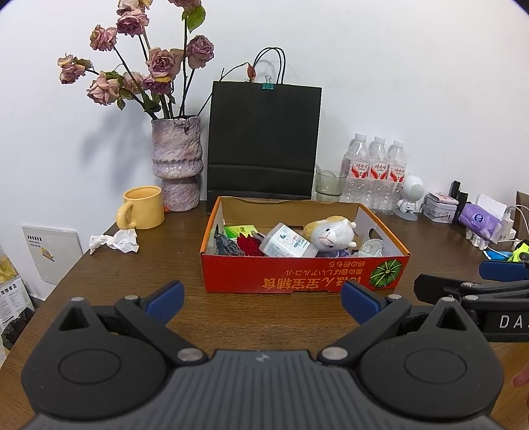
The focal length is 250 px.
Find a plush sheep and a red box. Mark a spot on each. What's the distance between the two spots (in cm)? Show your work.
Plush sheep: pixel (332, 233), depth: about 38.8 cm
Red box: pixel (304, 278), depth: about 35.5 cm
Gap in the image plane: about 8.2 cm
Depth gap = 38.8 - 35.5 = 3.3 cm
Distance = sqrt(gap in the image plane^2 + depth gap^2) = sqrt(8.2^2 + 3.3^2) = 8.8 cm
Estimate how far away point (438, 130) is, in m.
0.624
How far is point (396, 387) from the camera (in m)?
0.042
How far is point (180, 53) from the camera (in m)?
0.395
